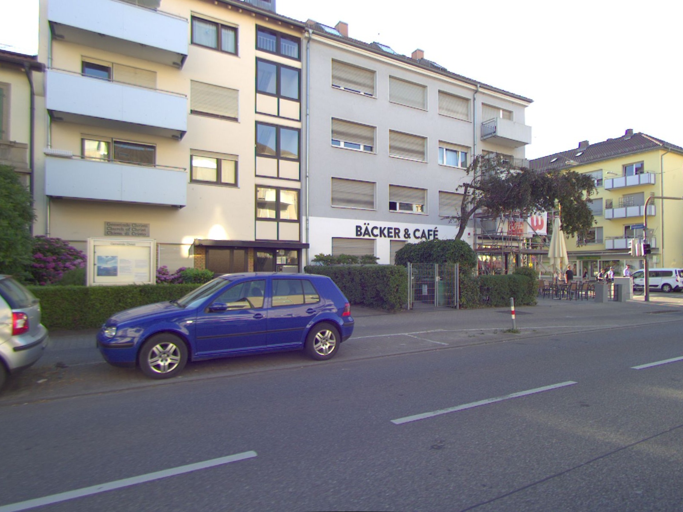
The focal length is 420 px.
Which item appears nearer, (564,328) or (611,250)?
(564,328)

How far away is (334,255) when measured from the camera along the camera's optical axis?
18.8 meters

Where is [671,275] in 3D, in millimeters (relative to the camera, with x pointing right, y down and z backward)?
(24657, 1432, -30660)

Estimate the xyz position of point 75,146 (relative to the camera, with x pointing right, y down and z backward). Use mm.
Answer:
(-9569, -3767, -15477)

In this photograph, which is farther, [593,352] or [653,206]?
[653,206]

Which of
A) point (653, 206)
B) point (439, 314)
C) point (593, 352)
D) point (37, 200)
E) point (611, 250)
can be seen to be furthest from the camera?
point (611, 250)

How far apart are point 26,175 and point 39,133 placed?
59.1 inches

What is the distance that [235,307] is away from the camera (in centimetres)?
657

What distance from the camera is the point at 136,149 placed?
18.7 meters

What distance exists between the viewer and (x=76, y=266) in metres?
11.6

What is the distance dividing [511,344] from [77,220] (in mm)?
15036

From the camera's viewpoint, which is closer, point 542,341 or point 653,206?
point 542,341

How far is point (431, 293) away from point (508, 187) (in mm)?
6078

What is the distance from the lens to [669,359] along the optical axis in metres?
6.59

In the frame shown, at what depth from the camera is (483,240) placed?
25.6 m

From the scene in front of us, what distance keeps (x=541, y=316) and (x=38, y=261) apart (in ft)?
47.7

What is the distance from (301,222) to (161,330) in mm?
13678

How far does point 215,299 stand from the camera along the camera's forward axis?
20.6ft

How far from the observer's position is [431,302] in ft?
46.7

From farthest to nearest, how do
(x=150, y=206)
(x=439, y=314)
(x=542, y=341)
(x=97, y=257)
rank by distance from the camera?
(x=150, y=206), (x=439, y=314), (x=97, y=257), (x=542, y=341)

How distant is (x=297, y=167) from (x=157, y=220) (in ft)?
21.6

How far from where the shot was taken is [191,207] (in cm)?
1739

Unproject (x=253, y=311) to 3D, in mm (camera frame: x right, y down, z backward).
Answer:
(-1373, 839, -6612)
